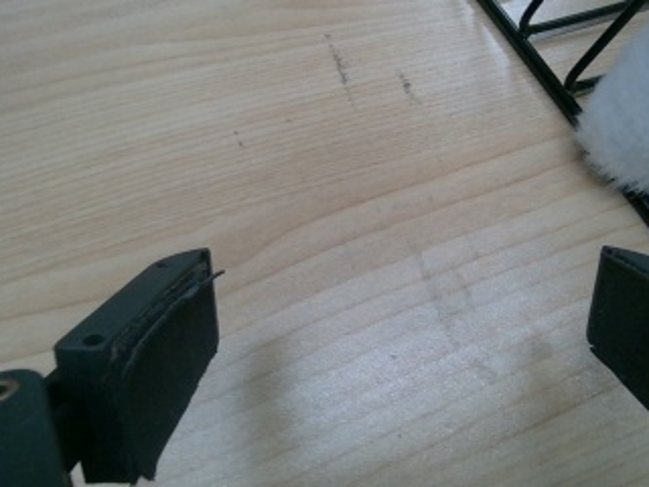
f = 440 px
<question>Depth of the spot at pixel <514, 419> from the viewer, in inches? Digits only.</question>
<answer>4.3</answer>
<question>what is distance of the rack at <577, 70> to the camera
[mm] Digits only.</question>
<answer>148</answer>
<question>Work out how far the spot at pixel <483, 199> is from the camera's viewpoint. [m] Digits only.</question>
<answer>0.138</answer>
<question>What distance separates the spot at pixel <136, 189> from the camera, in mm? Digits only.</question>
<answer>155</answer>
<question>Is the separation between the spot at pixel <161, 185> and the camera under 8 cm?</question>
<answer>no</answer>
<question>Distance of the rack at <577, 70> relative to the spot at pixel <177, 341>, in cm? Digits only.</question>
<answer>15.4</answer>
